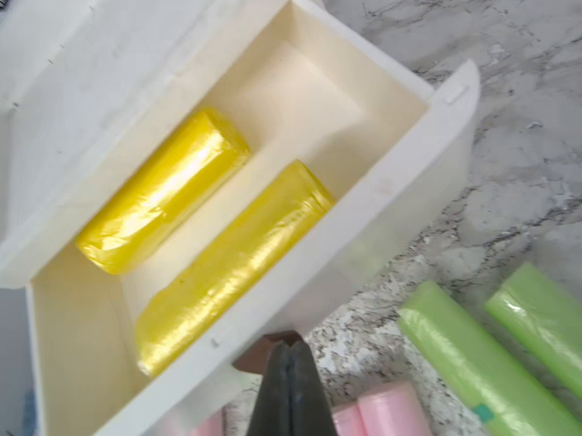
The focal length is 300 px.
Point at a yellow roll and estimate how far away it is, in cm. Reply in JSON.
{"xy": [293, 203], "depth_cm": 14.3}
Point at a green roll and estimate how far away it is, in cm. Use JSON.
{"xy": [528, 422], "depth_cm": 19.7}
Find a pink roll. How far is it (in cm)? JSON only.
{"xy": [391, 411], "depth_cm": 23.6}
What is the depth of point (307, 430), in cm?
6.2
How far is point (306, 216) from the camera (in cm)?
14.0
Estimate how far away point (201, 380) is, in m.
0.12
